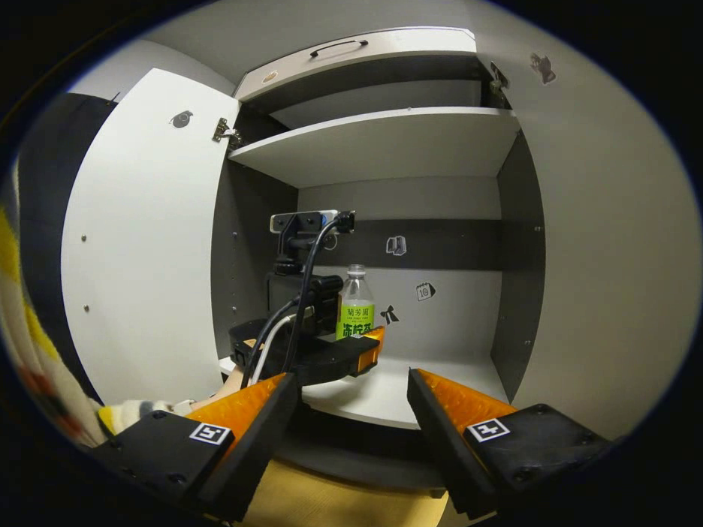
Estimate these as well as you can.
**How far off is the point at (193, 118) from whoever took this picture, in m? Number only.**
0.266

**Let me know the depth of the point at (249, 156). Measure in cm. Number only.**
37.6

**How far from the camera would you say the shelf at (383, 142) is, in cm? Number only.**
33.5

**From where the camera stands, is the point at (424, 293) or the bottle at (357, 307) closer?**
bottle at (357, 307)

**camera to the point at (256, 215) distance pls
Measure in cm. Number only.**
46.1

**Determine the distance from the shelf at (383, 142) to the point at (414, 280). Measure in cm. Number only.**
31.0

